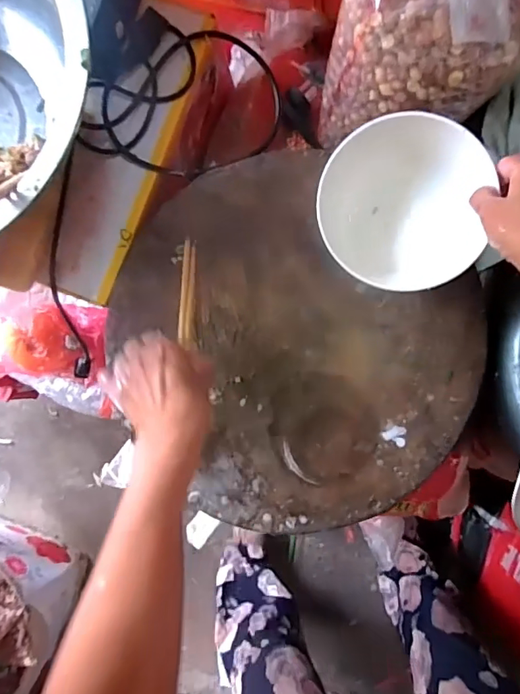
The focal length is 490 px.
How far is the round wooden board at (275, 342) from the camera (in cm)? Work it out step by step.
Endpoints: (292, 147), (292, 535)
Actual size ≈ 39.0 cm
Size in the image = 535 - 147 = 388 px
Distance = focal length * actual size / size in the image = 490 * 39.0 / 388 = 49.3 cm
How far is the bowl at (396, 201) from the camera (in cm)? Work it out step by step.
Endpoints: (316, 191), (498, 190)
Actual size ≈ 16.7 cm
Size in the image = sqrt((498 - 316)^2 + (191 - 190)^2) = 182 px
Distance = focal length * actual size / size in the image = 490 * 16.7 / 182 = 45.0 cm
